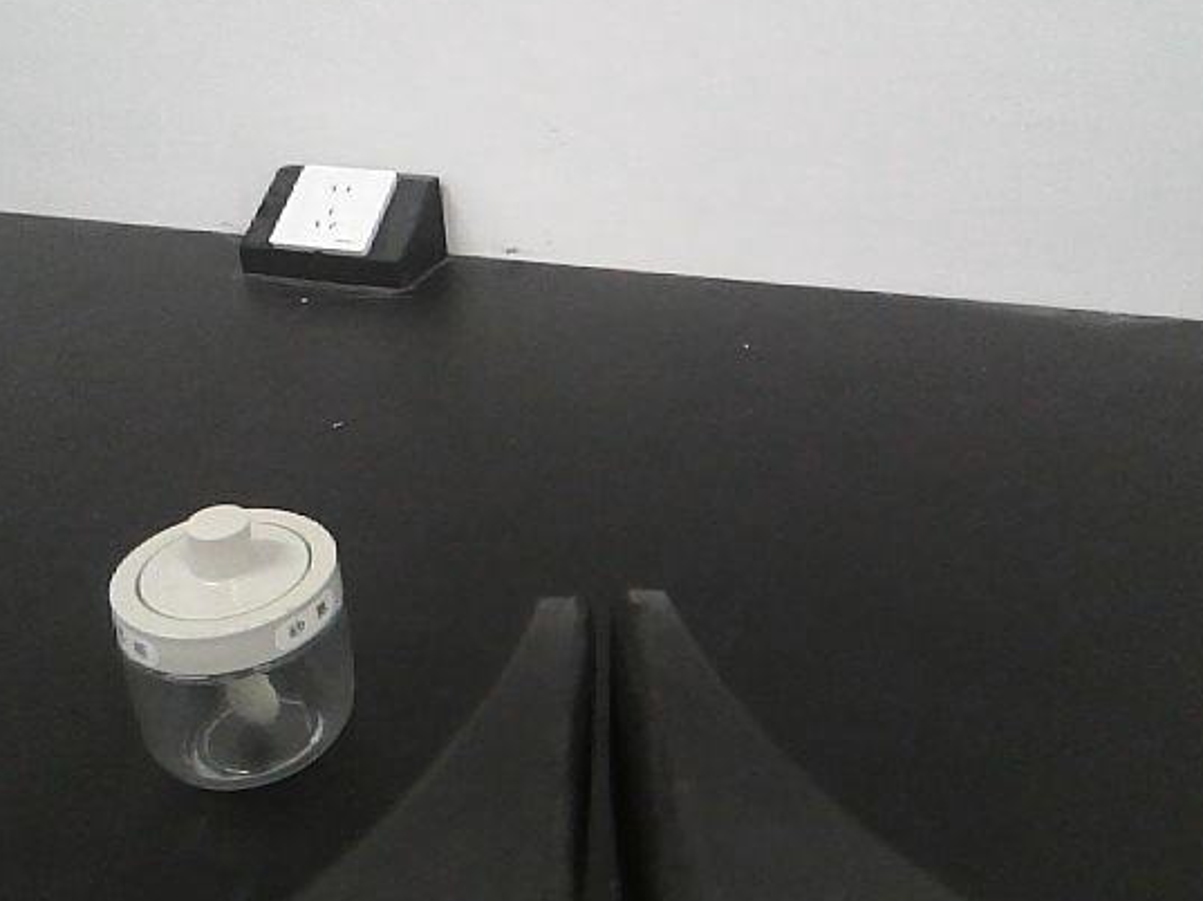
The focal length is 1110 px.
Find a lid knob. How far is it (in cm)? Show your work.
Position in the image: (220, 530)
Edges: (215, 507), (222, 579)
Apparent size = sqrt((222 - 215)^2 + (579 - 507)^2) = 72 px
Real size: about 2.7 cm
Depth = focal length * real size / apparent size = 1110 * 2.7 / 72 = 41.6 cm
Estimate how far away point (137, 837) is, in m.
0.408
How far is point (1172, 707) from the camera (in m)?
0.458
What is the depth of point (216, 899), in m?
0.384
